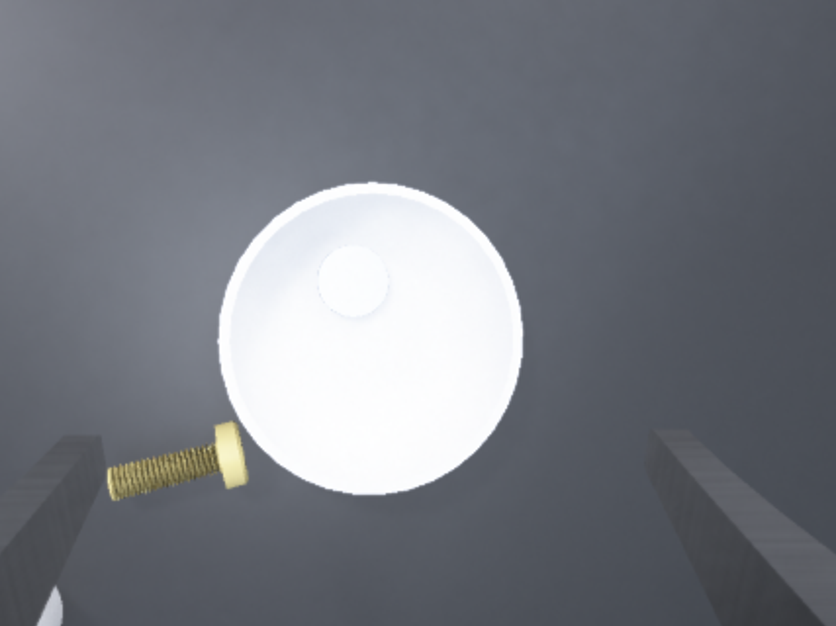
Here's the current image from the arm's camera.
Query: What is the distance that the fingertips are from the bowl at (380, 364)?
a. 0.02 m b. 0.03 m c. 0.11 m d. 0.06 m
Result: c.
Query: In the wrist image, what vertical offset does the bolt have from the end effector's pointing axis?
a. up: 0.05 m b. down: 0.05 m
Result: b.
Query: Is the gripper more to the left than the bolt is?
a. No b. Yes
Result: a.
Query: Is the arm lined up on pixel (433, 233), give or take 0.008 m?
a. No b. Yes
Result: a.
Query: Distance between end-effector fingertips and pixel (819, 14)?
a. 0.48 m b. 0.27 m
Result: b.
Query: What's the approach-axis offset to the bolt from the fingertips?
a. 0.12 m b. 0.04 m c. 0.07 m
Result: c.
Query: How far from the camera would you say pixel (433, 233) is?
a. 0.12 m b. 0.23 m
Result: b.
